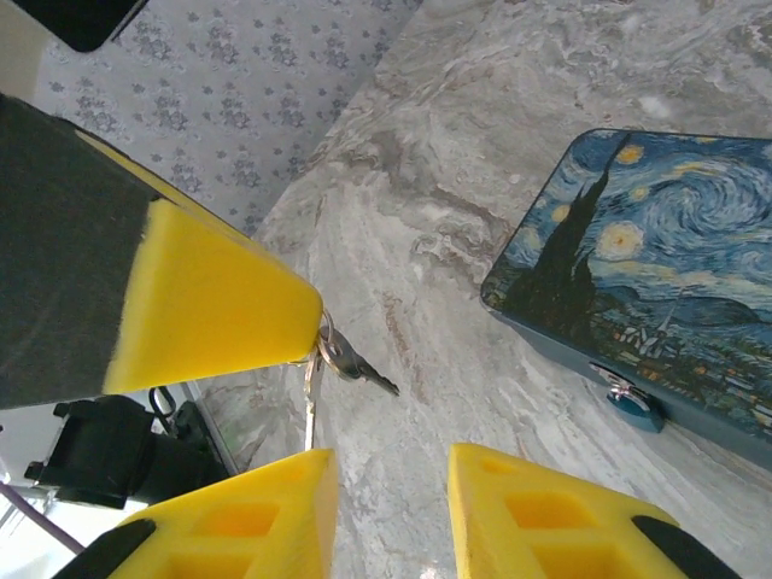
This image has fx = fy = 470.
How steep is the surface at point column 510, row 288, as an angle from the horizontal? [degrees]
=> 0
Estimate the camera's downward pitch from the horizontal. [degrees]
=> 41
